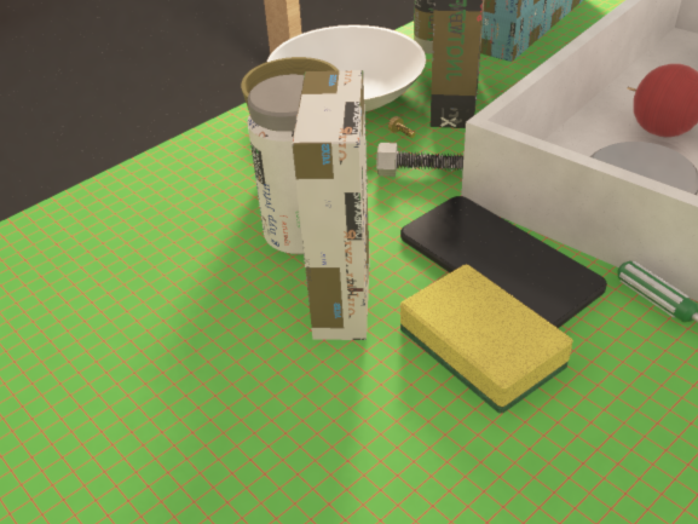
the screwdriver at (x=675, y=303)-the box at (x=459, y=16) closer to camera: the screwdriver
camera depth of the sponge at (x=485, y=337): 51 cm
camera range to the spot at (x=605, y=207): 58 cm
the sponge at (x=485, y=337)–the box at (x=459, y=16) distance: 31 cm
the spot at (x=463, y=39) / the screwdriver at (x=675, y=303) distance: 29 cm
